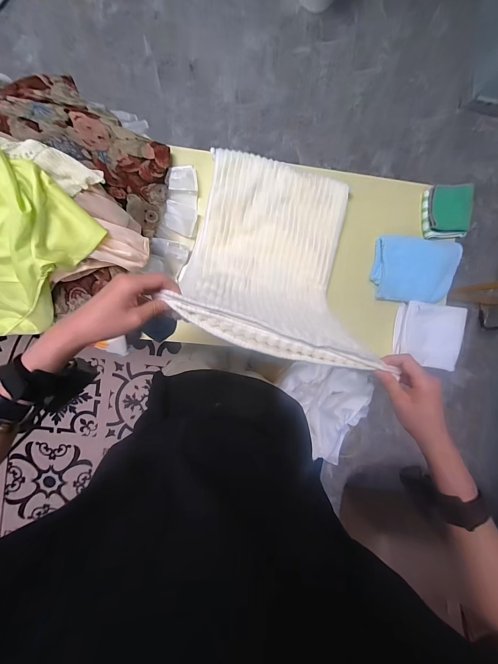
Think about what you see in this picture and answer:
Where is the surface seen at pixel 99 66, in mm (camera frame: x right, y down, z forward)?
(-743, -1319, 1345)

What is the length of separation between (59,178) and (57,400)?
39.7cm

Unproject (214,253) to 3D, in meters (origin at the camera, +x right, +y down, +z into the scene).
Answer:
(-0.086, -0.199, 0.682)

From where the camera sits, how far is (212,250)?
681 millimetres

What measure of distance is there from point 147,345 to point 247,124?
1.30 meters

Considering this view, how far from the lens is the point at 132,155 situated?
2.044ft

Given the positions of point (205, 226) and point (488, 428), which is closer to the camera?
point (205, 226)

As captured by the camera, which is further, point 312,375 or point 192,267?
point 312,375

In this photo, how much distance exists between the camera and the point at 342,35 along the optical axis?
4.943 feet

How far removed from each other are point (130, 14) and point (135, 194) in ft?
4.97

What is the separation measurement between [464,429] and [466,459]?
17.5 centimetres

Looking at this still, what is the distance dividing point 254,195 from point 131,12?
5.103ft

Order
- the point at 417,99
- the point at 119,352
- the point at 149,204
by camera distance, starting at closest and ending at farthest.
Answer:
the point at 149,204, the point at 119,352, the point at 417,99

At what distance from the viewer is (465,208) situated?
724 mm

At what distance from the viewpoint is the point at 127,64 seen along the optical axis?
54.01 inches

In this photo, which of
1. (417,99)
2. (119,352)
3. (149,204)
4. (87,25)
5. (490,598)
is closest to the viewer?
(490,598)

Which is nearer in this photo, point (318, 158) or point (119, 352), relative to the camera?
point (119, 352)

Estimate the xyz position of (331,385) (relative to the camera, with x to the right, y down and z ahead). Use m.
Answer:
(0.326, 0.210, 1.069)

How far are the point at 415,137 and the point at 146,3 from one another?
1577 mm

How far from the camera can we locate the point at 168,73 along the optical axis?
1.40m

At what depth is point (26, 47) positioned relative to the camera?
130.6 centimetres

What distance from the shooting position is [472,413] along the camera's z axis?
5.494 feet

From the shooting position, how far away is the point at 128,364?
4.690 feet
